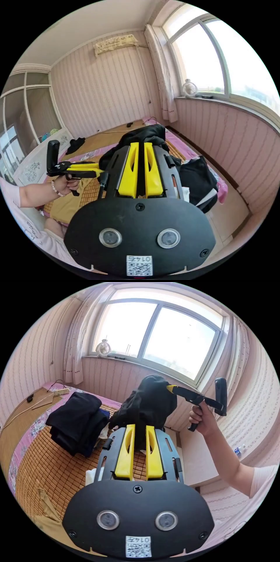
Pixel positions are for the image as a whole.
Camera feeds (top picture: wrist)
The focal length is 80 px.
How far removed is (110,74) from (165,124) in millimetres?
1696

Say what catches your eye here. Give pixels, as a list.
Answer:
- garment [146, 134]

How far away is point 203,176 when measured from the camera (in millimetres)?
264

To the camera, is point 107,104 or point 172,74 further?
point 107,104

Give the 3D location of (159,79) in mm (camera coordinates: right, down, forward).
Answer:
(391, -1238, 1307)

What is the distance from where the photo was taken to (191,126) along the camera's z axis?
4.080 ft

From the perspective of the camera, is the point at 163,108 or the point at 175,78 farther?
the point at 163,108

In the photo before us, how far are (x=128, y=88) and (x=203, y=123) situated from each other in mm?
1530

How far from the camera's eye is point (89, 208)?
0.04 metres

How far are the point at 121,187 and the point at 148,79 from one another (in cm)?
194.5

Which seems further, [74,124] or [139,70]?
[74,124]

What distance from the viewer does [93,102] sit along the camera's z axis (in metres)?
1.47

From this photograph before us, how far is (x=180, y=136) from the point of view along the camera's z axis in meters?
1.67

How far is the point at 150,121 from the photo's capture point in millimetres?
1401

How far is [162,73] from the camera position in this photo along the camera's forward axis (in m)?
1.12

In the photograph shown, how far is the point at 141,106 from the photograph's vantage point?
1.71 meters

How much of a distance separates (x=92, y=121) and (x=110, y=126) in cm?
45.9

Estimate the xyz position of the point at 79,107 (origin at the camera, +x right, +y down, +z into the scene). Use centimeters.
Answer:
(-136.7, -80.6, 143.8)
